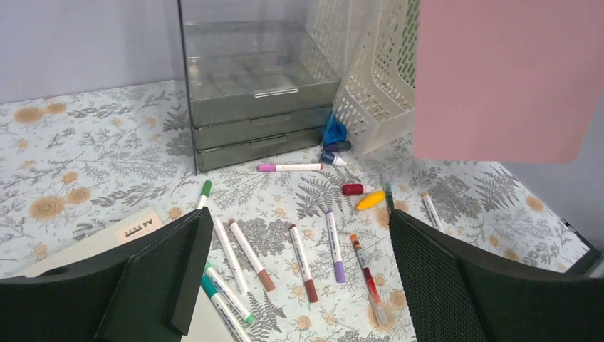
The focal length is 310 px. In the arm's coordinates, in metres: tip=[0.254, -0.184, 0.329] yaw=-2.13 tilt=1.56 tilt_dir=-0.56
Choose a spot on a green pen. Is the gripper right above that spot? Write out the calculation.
Green pen: at (206, 188)
Where the gripper would land: (248, 341)
Offset right in the picture ≈ -0.094 m
Offset up in the picture ≈ 0.220 m
Picture right, in the arm's axes = (cos(yaw), sin(yaw)) = (cos(-2.13), sin(-2.13)) = (-0.531, -0.848)
Picture up, in the arm's axes = (-sin(yaw), cos(yaw)) = (0.848, -0.531)
Move = offset right × picture right + offset up × picture up = -0.094 × (-0.531, -0.848) + 0.220 × (0.848, -0.531) = (0.236, -0.037) m
New position = tip + move = (0.254, -0.184) + (0.236, -0.037) = (0.490, -0.221) m
Distance to move = √(0.236² + (-0.037)²) = 0.239 m
Lined up (within 0.02 m)? 0.239 ≥ 0.02, so no
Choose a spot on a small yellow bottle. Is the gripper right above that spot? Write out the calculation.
Small yellow bottle: at (376, 197)
Where the gripper would land: (248, 341)
Offset right in the picture ≈ 0.202 m
Offset up in the picture ≈ 0.239 m
Picture right, in the arm's axes = (cos(yaw), sin(yaw)) = (cos(-2.13), sin(-2.13)) = (-0.531, -0.848)
Picture up, in the arm's axes = (-sin(yaw), cos(yaw)) = (0.848, -0.531)
Move = offset right × picture right + offset up × picture up = 0.202 × (-0.531, -0.848) + 0.239 × (0.848, -0.531) = (0.095, -0.298) m
New position = tip + move = (0.254, -0.184) + (0.095, -0.298) = (0.349, -0.482) m
Distance to move = √(0.095² + (-0.298)²) = 0.313 m
Lined up (within 0.02 m)? 0.313 ≥ 0.02, so no
